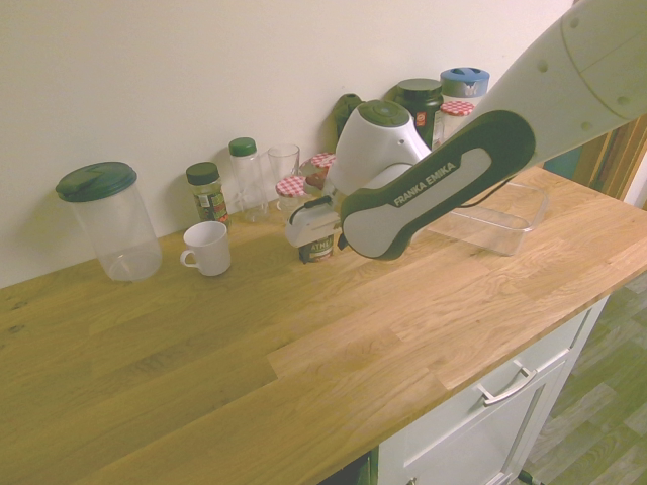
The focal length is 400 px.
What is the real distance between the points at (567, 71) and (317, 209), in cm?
38.1
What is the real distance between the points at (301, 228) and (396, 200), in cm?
22.1
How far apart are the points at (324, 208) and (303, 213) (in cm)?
3.7
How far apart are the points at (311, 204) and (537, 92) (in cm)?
34.5
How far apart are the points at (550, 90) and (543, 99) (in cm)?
0.8
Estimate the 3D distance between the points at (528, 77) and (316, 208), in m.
0.351
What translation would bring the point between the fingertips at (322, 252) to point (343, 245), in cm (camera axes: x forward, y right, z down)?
0.3, 4.1, -1.4
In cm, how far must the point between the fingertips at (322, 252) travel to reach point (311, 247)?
8.0
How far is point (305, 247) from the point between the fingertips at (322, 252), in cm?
8.4
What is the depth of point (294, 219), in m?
0.619
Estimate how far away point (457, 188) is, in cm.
39.4
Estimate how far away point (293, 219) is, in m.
0.620
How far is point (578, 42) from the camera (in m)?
0.306
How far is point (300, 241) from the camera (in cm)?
65.9
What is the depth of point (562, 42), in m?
0.323
